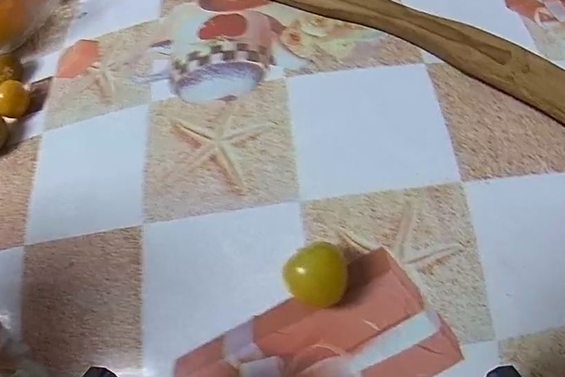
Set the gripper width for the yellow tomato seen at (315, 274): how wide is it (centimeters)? ~2.3 centimeters
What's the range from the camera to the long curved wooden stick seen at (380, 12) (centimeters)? ~18.3 centimeters
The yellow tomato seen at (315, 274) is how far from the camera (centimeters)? ~14.1 centimeters
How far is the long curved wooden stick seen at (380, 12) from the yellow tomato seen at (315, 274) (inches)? ~5.3 inches
